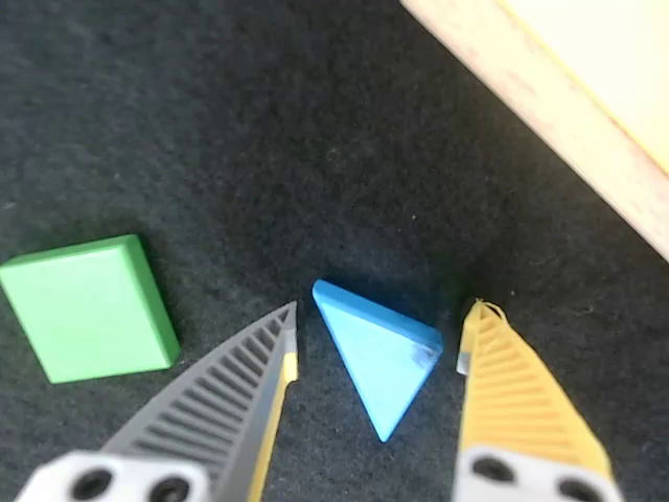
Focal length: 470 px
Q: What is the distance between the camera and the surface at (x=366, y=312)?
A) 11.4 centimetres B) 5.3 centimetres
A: A
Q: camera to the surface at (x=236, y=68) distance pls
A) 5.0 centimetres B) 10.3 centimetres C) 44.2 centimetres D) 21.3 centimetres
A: B
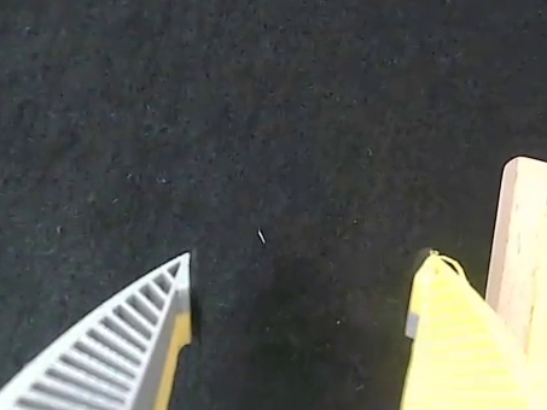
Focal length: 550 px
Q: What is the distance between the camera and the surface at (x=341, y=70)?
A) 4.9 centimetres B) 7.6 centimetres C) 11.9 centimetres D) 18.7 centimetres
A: D
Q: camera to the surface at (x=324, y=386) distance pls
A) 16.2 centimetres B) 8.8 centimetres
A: A
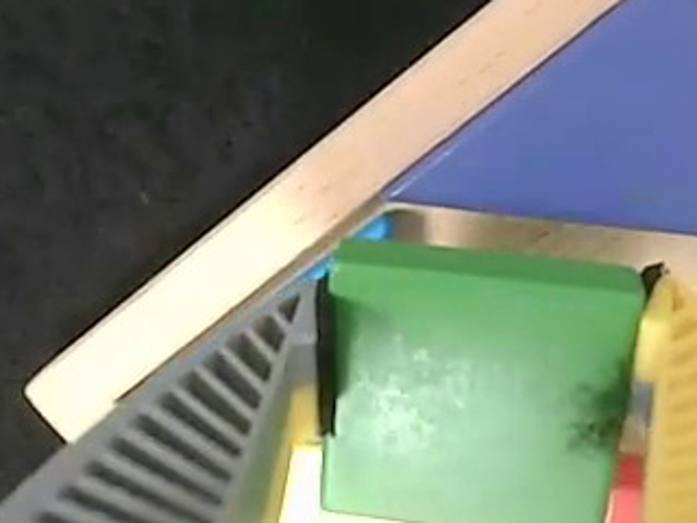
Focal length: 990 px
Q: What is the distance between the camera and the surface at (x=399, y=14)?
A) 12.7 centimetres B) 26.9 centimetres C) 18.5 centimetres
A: A
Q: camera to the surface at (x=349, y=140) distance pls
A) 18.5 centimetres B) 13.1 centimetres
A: B
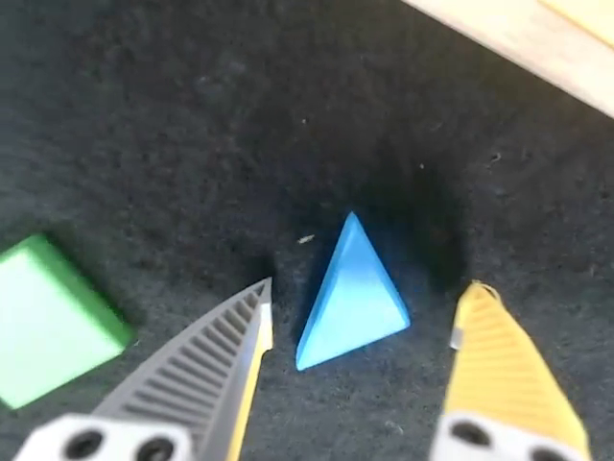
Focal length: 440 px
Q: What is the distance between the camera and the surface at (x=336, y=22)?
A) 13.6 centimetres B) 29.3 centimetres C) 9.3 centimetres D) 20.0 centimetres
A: C
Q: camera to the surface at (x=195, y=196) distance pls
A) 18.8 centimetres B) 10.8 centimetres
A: B
